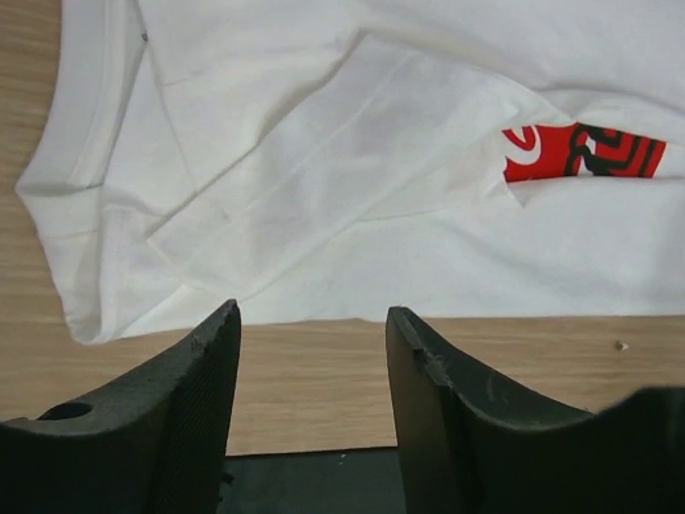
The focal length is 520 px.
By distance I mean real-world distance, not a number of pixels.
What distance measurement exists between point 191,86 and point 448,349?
0.221 metres

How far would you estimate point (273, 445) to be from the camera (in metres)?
0.375

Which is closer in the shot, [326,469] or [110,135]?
[110,135]

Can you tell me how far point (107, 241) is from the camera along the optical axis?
277 mm

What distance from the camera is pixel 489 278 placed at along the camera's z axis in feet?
1.262

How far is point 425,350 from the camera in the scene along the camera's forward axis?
10.7cm

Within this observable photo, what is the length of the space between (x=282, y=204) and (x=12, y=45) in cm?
15.5

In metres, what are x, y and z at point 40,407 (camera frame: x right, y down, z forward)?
(-0.180, 0.090, 0.304)

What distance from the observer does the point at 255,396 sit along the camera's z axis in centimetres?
35.4

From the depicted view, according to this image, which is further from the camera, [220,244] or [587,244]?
[587,244]

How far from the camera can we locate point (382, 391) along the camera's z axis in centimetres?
39.2

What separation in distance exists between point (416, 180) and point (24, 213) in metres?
0.214

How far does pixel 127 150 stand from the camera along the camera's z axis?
27.0cm

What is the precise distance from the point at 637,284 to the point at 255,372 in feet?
1.088

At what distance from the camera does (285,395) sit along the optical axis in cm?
36.3

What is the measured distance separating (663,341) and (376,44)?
1.304 feet

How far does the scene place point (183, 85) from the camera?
26.9 centimetres

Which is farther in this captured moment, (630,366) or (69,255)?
(630,366)

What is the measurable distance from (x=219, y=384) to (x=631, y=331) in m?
0.458

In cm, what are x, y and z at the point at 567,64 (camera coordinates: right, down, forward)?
(15.0, -12.8, 34.6)

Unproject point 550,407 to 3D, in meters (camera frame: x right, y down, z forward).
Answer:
(0.030, 0.022, 0.077)

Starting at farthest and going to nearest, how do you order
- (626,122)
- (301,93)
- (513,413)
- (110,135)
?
(626,122), (301,93), (110,135), (513,413)

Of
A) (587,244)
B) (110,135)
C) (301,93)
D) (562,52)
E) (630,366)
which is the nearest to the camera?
(110,135)
